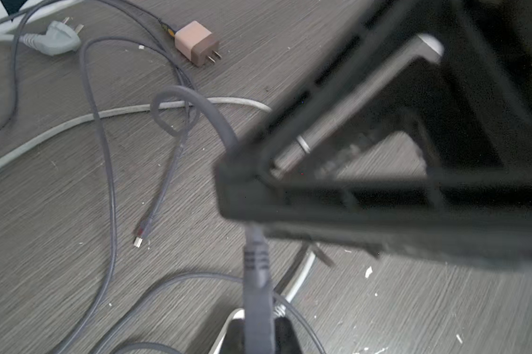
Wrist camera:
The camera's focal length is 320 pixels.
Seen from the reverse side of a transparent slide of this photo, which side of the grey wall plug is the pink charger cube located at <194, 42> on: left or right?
left
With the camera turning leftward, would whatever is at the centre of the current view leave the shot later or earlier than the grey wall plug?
earlier
